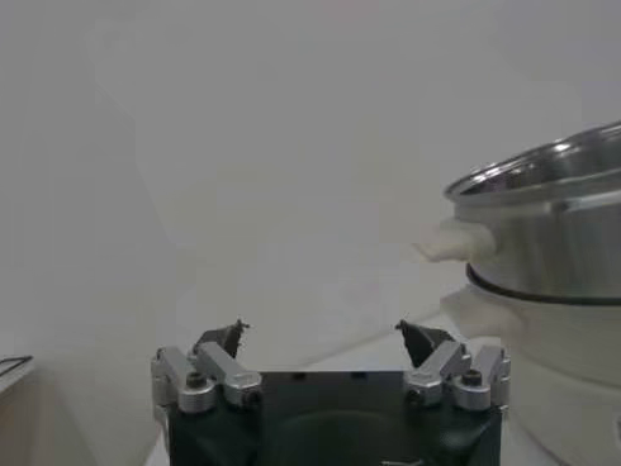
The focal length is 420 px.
Find the true width of the white handle located at (463, 242).
a. 3.0 centimeters b. 4.7 centimeters
b
I want to know how far the white handle located at (463, 242) is from the camera.
a. 16.8 centimeters b. 29.6 centimeters c. 5.4 centimeters d. 9.6 centimeters
b
